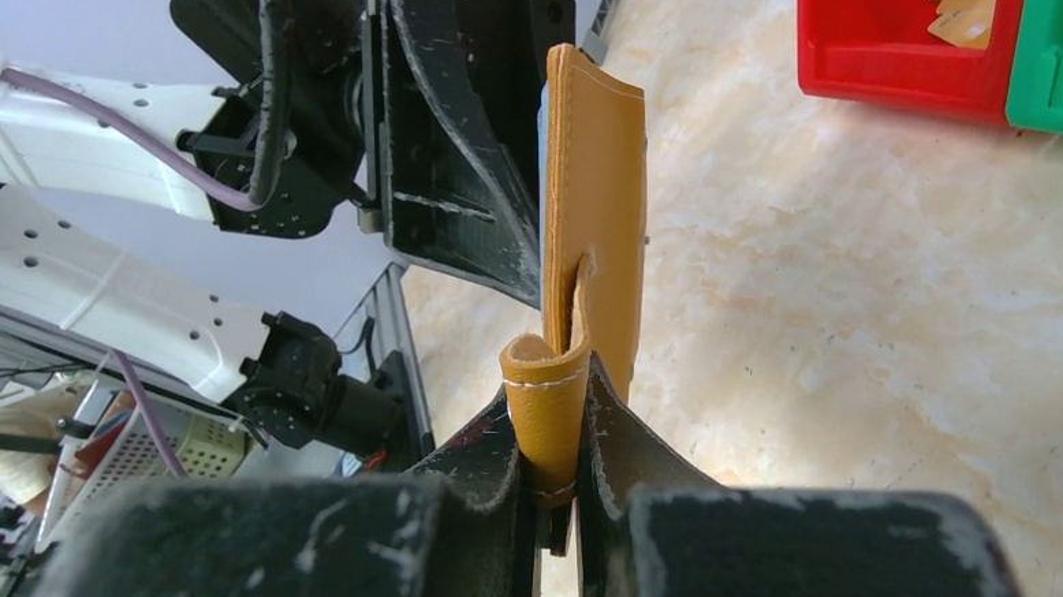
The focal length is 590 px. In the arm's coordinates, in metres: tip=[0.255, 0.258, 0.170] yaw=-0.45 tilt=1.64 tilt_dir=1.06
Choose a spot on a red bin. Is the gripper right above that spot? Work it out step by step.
Red bin: at (871, 58)
Where the gripper would land: (842, 542)
Gap right in the image: about 0.105 m
Gap up in the image: about 0.191 m
Image right, in the arm's axes = (cos(yaw), sin(yaw)) = (cos(-0.45), sin(-0.45)) = (0.900, -0.435)
Image up, in the arm's axes = (-sin(yaw), cos(yaw)) = (0.435, 0.900)
Move = gap right * image right + gap up * image up = 0.105 * (0.900, -0.435) + 0.191 * (0.435, 0.900) = (0.178, 0.126) m
Target = tip + move = (0.255, 0.258) + (0.178, 0.126) = (0.433, 0.384) m
Distance to move = sqrt(0.178^2 + 0.126^2) = 0.218 m
Lined up (within 0.02 m)? 0.218 >= 0.02, so no
